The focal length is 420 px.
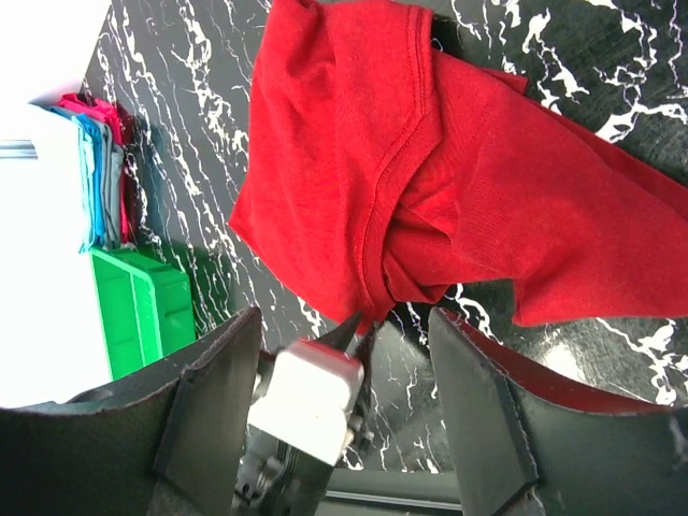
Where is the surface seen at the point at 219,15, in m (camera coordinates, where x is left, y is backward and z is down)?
(0.138, -0.447, -0.265)

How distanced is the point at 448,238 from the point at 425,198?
0.110 feet

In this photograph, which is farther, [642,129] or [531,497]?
[642,129]

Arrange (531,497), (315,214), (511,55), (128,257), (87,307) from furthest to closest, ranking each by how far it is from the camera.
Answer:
1. (87,307)
2. (128,257)
3. (315,214)
4. (511,55)
5. (531,497)

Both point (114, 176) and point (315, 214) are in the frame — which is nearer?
point (315, 214)

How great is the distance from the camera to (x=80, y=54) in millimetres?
682

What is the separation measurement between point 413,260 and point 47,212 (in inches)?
32.78

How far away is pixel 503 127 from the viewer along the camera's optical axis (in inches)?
9.74

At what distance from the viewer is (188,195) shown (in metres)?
0.569

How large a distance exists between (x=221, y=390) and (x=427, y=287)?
238 millimetres

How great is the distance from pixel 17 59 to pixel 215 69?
410mm

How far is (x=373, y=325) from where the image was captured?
0.361m

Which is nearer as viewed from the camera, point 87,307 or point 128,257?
point 128,257

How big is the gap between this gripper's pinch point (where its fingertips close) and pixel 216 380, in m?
0.059

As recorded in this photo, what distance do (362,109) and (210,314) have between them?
40.6 cm

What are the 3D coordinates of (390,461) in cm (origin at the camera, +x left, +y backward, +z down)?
(-4.2, -41.3, 19.6)

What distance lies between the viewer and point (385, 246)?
329 millimetres

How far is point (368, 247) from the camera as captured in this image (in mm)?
333

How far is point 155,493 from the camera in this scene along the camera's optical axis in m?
0.070

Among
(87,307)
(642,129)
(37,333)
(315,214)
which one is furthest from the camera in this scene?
(87,307)

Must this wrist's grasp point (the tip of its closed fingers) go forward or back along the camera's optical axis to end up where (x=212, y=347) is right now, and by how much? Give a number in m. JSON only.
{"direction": "back", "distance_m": 0.044}

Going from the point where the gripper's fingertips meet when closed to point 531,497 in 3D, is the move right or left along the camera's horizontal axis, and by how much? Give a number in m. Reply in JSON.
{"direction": "right", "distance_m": 0.033}

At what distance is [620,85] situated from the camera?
0.228 meters

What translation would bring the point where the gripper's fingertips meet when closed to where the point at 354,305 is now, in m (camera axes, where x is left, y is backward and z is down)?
(-0.007, -0.215, 0.018)

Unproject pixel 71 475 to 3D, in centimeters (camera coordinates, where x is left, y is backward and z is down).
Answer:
(3.5, -5.3, 2.7)

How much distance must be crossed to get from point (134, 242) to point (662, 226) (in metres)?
0.739

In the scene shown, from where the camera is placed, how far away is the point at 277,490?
249 millimetres
